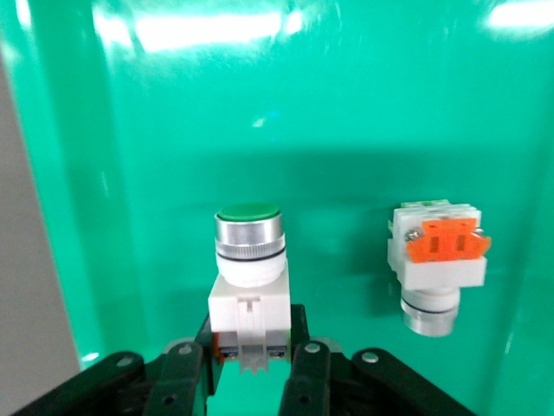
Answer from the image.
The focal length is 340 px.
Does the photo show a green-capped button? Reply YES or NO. YES
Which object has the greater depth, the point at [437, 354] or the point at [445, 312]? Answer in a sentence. The point at [437, 354] is deeper.
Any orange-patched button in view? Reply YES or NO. YES
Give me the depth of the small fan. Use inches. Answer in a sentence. There isn't a small fan in this view.
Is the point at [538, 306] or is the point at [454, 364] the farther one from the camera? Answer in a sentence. The point at [454, 364] is the farther one.
